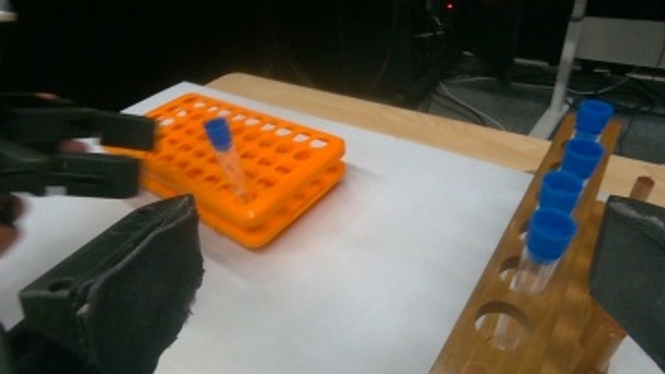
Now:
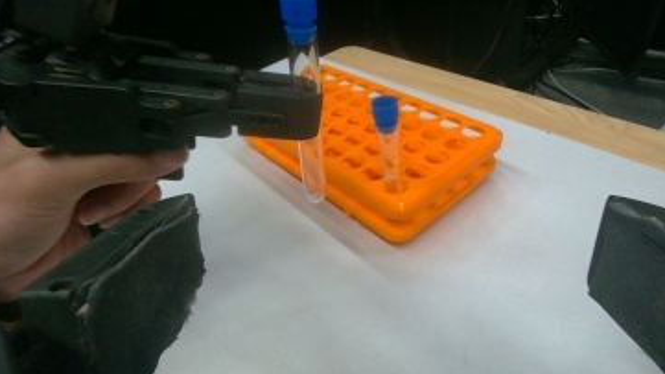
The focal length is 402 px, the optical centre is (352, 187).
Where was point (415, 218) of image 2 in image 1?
[267, 223]
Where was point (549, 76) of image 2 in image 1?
[442, 87]
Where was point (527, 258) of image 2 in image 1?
[369, 247]
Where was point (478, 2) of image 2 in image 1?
[366, 24]
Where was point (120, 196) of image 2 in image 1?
out of view
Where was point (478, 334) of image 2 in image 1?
[322, 316]
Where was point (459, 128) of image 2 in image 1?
[309, 140]
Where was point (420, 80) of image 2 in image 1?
[296, 100]
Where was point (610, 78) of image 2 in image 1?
[492, 85]
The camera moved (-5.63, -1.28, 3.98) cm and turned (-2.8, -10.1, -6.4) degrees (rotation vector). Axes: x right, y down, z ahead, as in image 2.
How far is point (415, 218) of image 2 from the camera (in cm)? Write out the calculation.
Match in image 1: (267, 223)
Lens distortion: small
Corrected for the turn = (267, 223) rotated by (2.8, 10.1, 6.4) degrees = (337, 197)
Shift in x = 337 - 415 = -78 px
Pixels from centre = 337 - 352 = -15 px
Depth = (focal length * move right - pixels from centre * move ahead) / shift = (402 * (-5.63) - (-15) * 3.98) / (-78) = (-2263.26 - (-59.7)) / (-78) = -2203.56 / (-78) = 28.3 cm
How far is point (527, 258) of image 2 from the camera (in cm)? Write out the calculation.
Match in image 1: (369, 247)
Lens distortion: small
Corrected for the turn = (369, 247) rotated by (2.8, 10.1, 6.4) degrees = (435, 234)
Shift in x = 435 - 527 = -92 px
Pixels from centre = 435 - 352 = 83 px
Depth = (focal length * move right - pixels from centre * move ahead) / shift = (402 * (-5.63) - 83 * 3.98) / (-92) = (-2263.26 - 330.34) / (-92) = -2593.6 / (-92) = 28.2 cm
